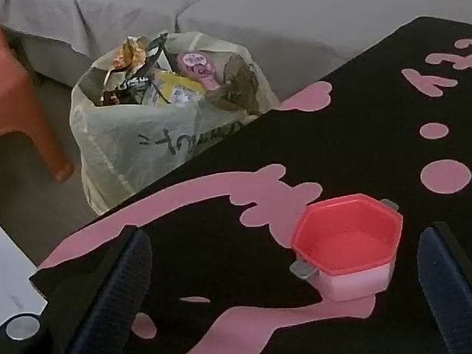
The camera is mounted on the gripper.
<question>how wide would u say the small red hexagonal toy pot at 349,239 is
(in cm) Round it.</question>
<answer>~6 cm</answer>
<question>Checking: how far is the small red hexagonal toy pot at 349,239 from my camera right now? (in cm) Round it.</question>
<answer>~30 cm</answer>
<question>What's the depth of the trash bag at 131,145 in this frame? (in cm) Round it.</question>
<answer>~48 cm</answer>
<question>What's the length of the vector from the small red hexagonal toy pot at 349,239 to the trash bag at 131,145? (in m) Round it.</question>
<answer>~0.28 m</answer>
